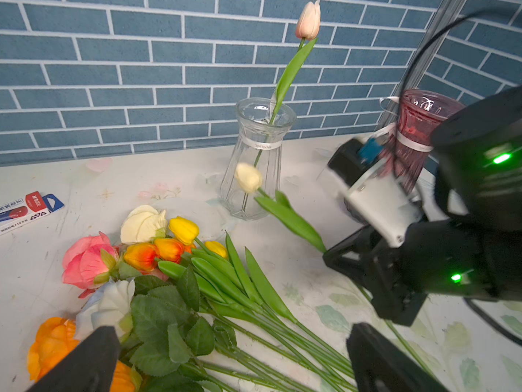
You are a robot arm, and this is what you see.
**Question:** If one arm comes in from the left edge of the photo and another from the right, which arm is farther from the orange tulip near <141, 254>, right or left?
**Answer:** right

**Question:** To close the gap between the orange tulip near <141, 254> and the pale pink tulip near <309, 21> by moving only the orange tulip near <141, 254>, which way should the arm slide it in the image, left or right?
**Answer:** right

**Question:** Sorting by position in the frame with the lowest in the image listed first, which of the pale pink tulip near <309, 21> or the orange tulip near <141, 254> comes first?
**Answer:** the orange tulip

